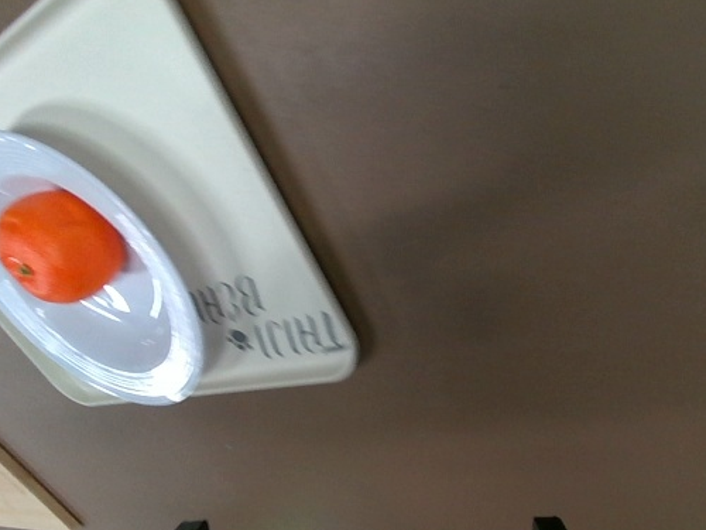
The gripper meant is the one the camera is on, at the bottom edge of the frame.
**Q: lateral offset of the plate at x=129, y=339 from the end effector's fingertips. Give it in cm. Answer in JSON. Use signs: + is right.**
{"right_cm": -22.6}

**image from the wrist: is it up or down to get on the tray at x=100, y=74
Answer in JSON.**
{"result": "up"}

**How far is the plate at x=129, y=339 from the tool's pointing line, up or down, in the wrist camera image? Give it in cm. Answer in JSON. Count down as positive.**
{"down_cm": -1.4}

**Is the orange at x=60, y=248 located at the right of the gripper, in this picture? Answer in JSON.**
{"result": false}

